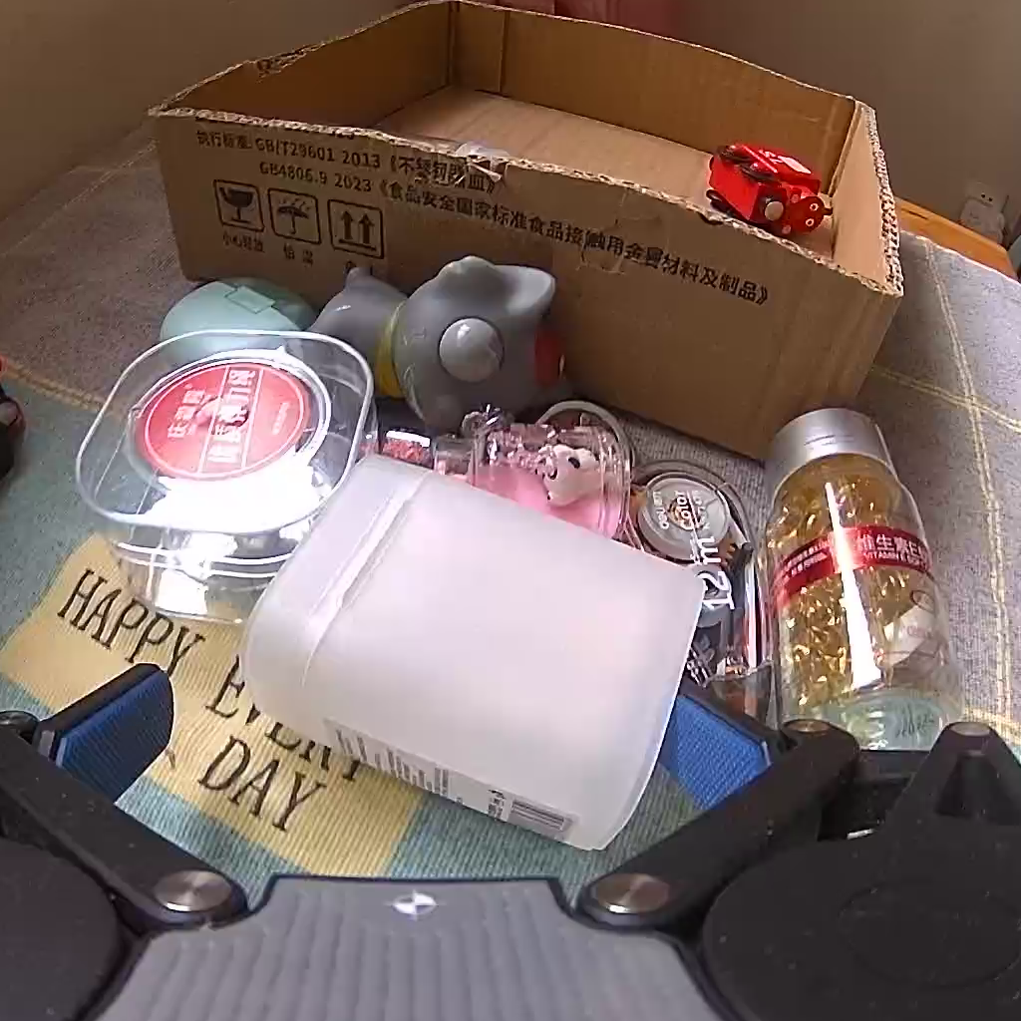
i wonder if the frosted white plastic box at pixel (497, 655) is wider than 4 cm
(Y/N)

Y

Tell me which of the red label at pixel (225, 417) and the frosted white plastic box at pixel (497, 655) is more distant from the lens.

the red label

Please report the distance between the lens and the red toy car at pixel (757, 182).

28 cm

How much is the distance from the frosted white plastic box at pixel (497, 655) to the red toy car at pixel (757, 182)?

26 cm

